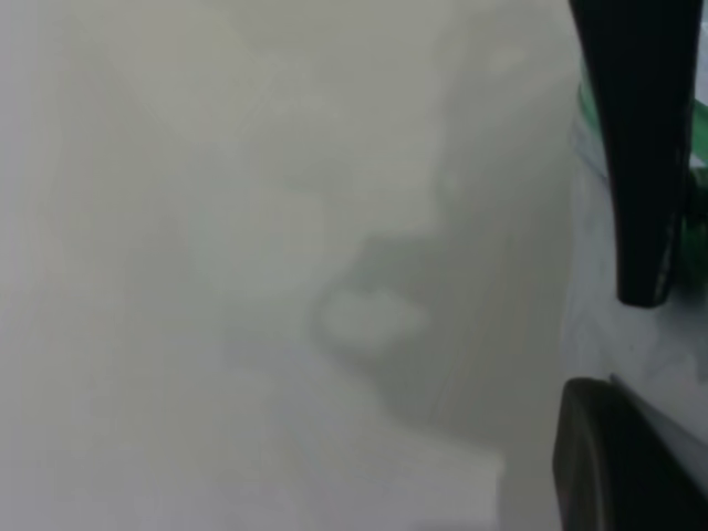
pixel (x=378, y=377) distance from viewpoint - 0.29 m
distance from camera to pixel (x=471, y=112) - 0.33 m
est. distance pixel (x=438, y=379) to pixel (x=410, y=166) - 0.10 m
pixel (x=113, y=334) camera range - 0.32 m
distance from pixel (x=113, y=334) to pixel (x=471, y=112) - 0.20 m
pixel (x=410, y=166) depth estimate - 0.32 m
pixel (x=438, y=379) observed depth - 0.28 m
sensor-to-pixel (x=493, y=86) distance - 0.33 m
